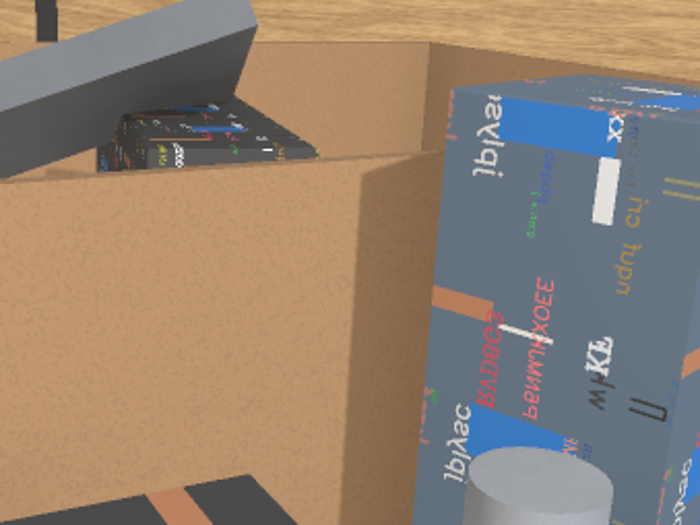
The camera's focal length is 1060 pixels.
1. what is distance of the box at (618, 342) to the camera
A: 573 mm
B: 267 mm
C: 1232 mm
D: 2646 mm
B
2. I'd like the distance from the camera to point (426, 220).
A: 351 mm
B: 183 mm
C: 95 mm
A
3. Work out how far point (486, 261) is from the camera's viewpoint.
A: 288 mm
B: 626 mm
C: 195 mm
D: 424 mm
A
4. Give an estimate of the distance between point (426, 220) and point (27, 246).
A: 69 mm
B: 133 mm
B
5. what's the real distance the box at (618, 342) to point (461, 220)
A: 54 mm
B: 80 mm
A
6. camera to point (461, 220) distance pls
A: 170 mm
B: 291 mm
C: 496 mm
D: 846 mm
B
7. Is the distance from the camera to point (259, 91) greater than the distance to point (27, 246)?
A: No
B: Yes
B
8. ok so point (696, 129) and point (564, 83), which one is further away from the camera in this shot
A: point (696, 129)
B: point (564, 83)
B
